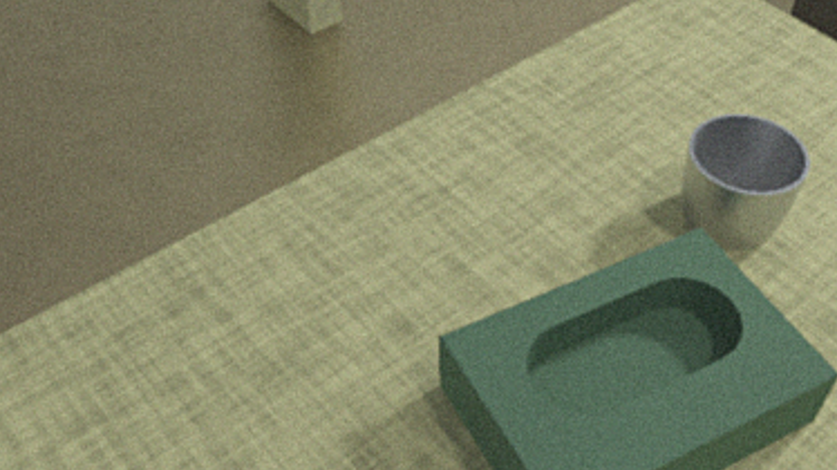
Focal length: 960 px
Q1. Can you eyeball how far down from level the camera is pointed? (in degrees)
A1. roughly 47 degrees

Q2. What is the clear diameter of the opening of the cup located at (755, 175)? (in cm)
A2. roughly 4.8 cm

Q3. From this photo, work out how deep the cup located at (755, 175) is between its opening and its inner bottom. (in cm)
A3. roughly 3.6 cm

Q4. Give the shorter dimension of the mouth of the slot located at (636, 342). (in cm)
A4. roughly 4.1 cm

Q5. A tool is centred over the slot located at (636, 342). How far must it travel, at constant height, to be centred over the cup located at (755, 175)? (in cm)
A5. roughly 11.2 cm

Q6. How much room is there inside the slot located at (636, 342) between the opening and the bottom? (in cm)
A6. roughly 1.9 cm

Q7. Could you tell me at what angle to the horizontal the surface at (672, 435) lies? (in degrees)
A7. roughly 0 degrees

